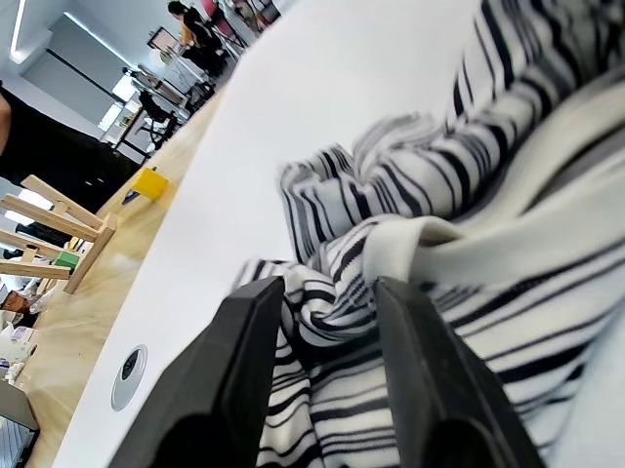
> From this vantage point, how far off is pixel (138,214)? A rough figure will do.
0.62 m
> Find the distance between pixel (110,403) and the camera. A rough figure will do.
0.27 m
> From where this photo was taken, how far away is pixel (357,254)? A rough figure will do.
0.10 m
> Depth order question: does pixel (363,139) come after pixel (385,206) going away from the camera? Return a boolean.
True
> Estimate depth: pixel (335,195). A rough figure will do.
0.14 m
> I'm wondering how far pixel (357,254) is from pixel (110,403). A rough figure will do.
0.29 m
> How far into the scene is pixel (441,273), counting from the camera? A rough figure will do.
0.10 m
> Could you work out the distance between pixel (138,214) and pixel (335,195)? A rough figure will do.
0.62 m
